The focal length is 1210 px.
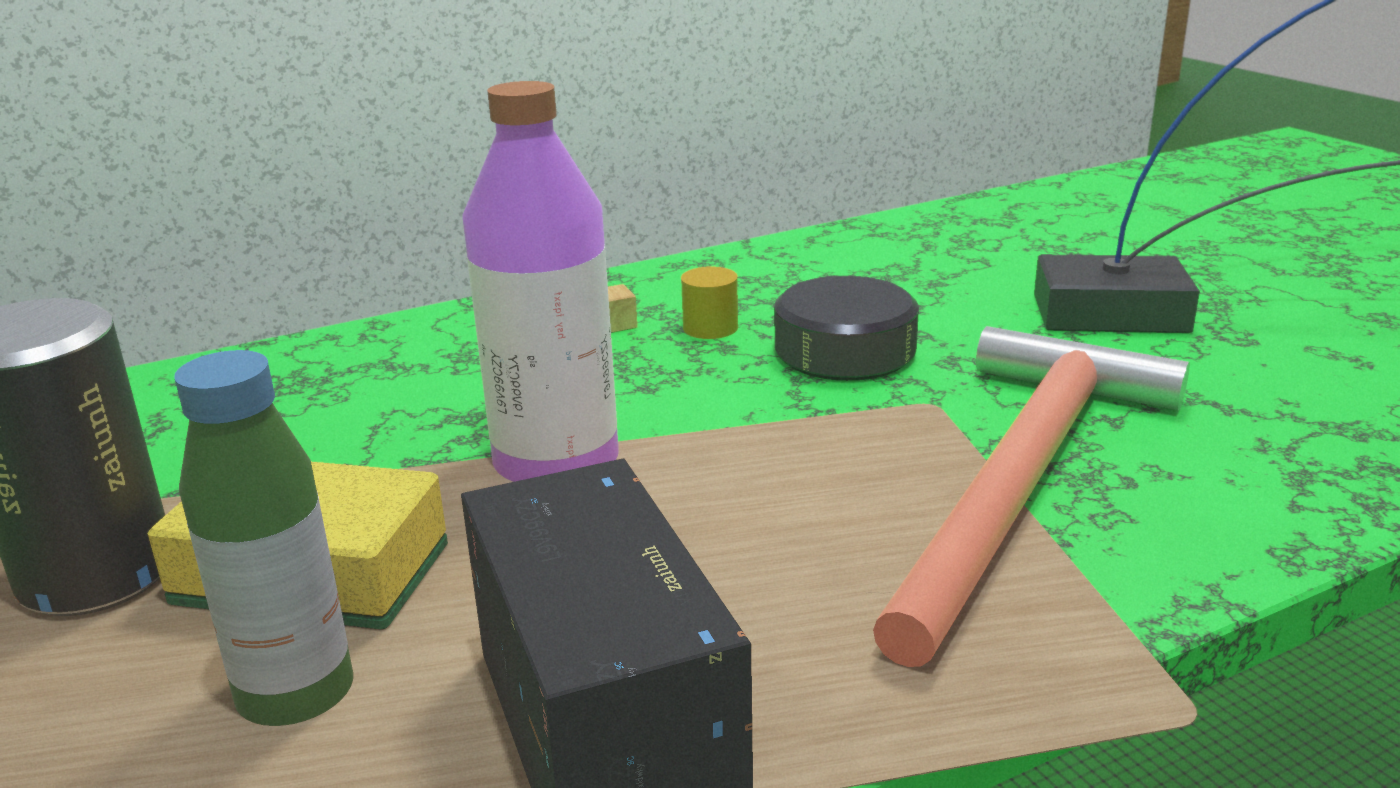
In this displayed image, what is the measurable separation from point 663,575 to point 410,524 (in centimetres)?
16.1

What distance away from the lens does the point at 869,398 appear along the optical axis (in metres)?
0.674

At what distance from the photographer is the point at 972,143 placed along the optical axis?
3.984 feet

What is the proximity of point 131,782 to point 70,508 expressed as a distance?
124 millimetres

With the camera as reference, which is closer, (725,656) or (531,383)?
(725,656)

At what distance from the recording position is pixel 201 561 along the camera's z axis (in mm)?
422

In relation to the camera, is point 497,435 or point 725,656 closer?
point 725,656

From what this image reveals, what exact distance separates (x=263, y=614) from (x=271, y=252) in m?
0.567

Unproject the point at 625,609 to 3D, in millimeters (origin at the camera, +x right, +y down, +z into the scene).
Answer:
(-23, 68, 380)

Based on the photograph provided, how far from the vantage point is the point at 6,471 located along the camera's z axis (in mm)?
477

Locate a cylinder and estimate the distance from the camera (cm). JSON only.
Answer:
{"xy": [709, 302], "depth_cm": 74.2}

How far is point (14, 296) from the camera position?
33.83 inches

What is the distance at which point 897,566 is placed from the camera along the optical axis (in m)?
0.528

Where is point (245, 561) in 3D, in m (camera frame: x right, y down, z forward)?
(-0.156, 0.058, 0.416)

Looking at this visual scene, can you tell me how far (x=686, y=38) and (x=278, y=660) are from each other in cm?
72.4

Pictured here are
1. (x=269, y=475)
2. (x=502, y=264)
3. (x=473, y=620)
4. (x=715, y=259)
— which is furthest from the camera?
(x=715, y=259)

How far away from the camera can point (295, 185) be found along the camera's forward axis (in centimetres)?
92.0

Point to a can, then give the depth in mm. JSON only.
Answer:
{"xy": [71, 462], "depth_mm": 483}

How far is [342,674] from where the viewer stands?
1.506ft
